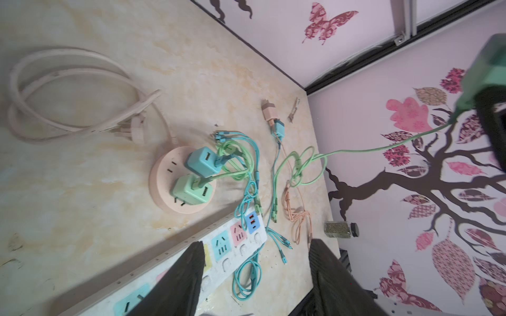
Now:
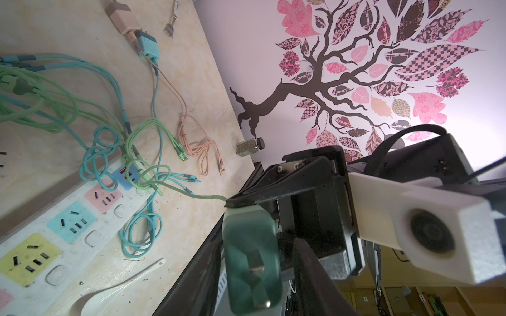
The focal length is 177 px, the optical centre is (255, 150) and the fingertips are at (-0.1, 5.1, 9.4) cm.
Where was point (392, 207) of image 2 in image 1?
out of view
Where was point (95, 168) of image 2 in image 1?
[242, 209]
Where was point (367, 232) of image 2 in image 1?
out of view
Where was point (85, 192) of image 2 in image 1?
[231, 225]
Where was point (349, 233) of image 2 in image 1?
out of view
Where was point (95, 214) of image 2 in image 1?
[231, 245]
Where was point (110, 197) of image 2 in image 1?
[241, 235]
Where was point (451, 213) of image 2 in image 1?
out of view
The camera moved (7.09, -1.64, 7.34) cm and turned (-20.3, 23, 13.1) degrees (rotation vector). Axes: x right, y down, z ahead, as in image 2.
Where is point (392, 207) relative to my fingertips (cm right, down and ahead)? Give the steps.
In image 1: out of view, so can't triangulate
Depth by eye ≈ 10.3 cm
Right of the camera ≈ 7.9 cm
Down from the camera ≈ 3.1 cm
Offset = (right, down, depth) - fingertips = (7.9, 3.1, 10.3) - (-0.1, 5.1, 9.4) = (8.0, -2.0, 0.9) cm
Between the fingers? no
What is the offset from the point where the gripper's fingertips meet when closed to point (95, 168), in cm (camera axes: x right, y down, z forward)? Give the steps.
In image 1: (242, 209)
Lens distortion: small
With the camera's turn undone = (242, 209) rotated by (20.3, -23, -13.1) degrees = (175, 157)
Parallax in x = 175 - 95 = 80 px
Pixels from centre = 175 - 255 = -80 px
Depth = (focal length · move right - pixels from centre · move ahead) / parallax = (177 · 7.09 - (-80) · 7.34) / 80 = (1254.93 - (-587.2)) / 80 = 1842.13 / 80 = 23.0 cm
Right of the camera ≈ -20.9 cm
Down from the camera ≈ 2.2 cm
Offset = (right, down, depth) - fingertips = (-20.9, 2.2, 23.0) - (-0.1, 5.1, 9.4) = (-20.8, -2.9, 13.6) cm
Between the fingers? no
